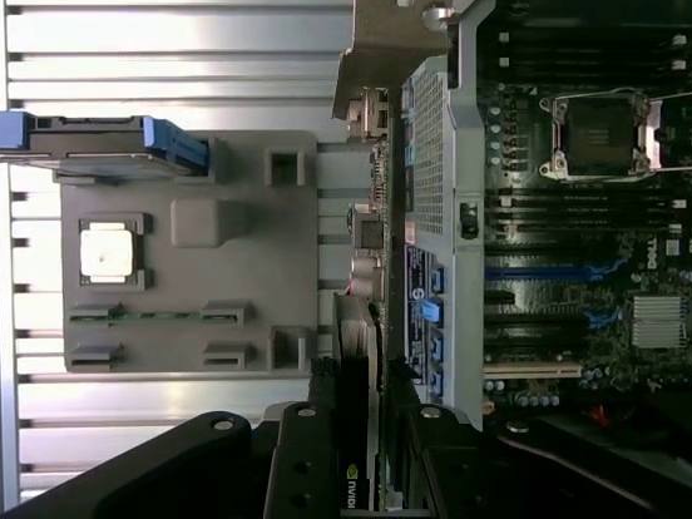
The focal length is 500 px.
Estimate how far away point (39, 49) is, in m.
0.425
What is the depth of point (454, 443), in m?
0.095
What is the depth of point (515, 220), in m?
0.416
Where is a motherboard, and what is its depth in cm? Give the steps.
Location: (612, 293)
Endpoints: (608, 31), (608, 398)
Span in pixels = 398 - 31 = 367 px
True span: about 31.1 cm
Depth = focal length * true span / span in pixels = 500 * 31.1 / 367 = 42.4 cm
